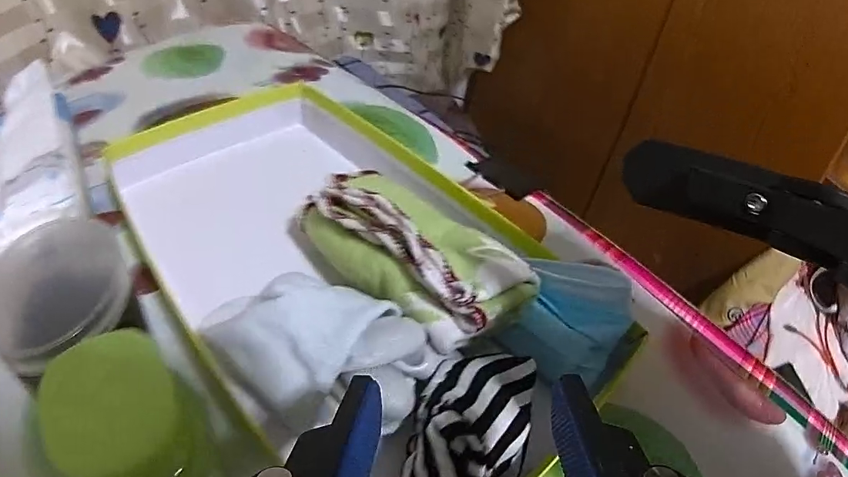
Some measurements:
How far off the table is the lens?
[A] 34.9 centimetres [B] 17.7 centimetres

B

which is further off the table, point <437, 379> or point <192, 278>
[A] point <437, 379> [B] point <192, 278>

A

